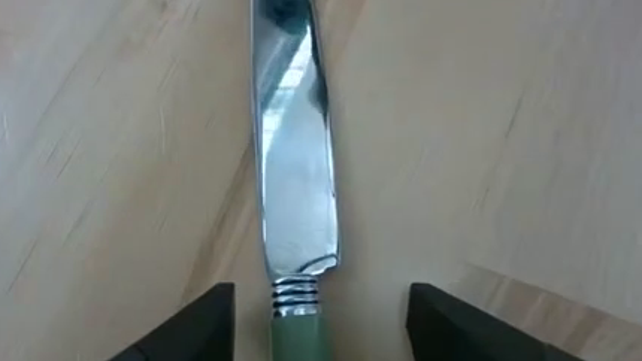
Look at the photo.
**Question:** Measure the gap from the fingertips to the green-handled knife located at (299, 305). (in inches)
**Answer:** Approx. 0.5 in.

